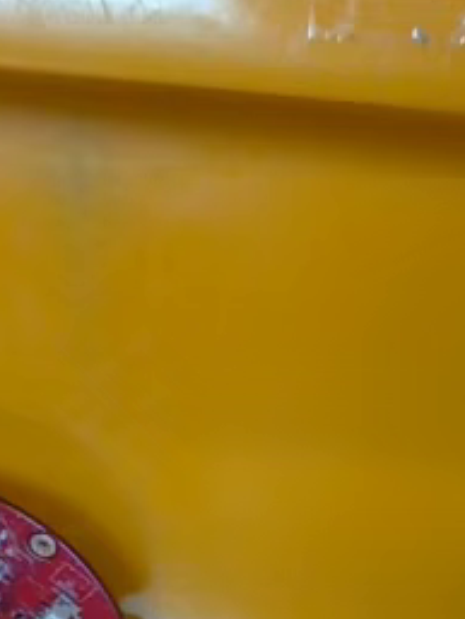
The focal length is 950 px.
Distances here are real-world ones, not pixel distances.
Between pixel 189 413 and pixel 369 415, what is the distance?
42 millimetres

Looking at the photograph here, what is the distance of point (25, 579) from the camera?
221 mm

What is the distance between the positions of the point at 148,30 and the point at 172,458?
112 millimetres

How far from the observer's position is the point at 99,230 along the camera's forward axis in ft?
0.696

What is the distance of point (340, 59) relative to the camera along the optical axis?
0.137 m

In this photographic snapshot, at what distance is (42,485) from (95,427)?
21mm

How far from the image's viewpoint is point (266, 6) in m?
0.137

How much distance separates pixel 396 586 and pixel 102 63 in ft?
0.481

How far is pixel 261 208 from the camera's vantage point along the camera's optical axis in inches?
8.20

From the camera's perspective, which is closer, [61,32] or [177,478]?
[61,32]

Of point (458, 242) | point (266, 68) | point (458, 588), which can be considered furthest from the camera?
point (458, 588)

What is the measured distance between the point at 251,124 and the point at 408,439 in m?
0.078

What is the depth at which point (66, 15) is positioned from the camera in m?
0.140

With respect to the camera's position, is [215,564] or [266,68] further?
[215,564]

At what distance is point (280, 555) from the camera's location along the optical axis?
0.229 meters

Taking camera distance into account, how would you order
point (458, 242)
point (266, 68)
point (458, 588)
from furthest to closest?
point (458, 588) > point (458, 242) > point (266, 68)

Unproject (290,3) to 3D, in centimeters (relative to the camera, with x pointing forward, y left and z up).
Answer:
(13.6, -0.8, 4.1)

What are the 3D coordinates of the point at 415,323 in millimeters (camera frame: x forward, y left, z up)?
(211, -41, -4)

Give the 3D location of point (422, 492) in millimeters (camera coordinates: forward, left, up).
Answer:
(221, -46, -44)

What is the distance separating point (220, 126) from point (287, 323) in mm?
44

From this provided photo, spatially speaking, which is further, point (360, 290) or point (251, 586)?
point (251, 586)

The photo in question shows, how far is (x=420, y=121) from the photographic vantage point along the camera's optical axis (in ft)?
0.656

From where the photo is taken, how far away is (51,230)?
8.39 inches
